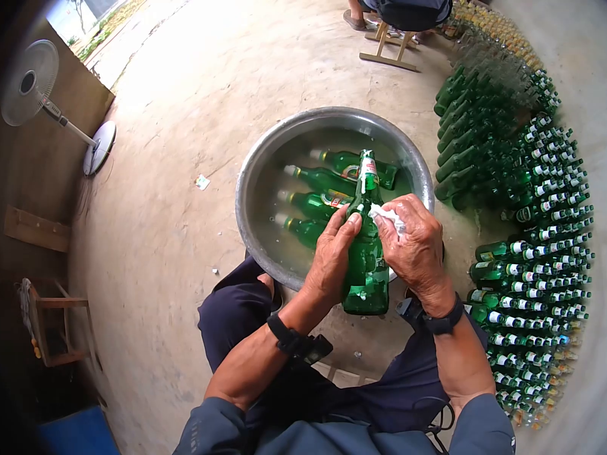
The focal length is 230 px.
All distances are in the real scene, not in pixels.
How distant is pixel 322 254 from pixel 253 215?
11.53 inches

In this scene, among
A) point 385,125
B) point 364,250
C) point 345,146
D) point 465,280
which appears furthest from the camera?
point 465,280

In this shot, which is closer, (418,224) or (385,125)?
(418,224)

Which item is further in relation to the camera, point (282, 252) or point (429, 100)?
point (429, 100)

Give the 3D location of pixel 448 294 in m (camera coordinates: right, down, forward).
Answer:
(0.186, 0.088, 0.253)

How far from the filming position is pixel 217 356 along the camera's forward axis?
0.32 meters

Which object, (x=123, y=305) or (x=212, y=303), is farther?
(x=123, y=305)

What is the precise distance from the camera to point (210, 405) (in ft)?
0.77

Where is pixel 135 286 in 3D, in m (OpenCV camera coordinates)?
(-0.779, 0.264, 0.840)

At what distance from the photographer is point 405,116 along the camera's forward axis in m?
0.87

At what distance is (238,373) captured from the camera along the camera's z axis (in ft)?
0.89

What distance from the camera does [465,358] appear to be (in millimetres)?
225

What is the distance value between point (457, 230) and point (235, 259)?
0.86 m

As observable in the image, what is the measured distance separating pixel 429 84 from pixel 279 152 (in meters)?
0.91

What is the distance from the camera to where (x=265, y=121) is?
91.8 cm

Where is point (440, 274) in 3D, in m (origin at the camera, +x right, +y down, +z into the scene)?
(0.171, 0.060, 0.254)

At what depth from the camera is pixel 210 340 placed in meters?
0.32

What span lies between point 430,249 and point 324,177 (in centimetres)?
39.1

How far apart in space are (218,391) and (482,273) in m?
0.90

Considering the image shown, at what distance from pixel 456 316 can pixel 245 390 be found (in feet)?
1.01

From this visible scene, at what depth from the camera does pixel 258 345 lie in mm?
291

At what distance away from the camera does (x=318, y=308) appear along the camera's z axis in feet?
1.00

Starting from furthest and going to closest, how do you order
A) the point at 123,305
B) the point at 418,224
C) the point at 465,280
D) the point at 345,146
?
the point at 123,305 > the point at 465,280 > the point at 345,146 > the point at 418,224
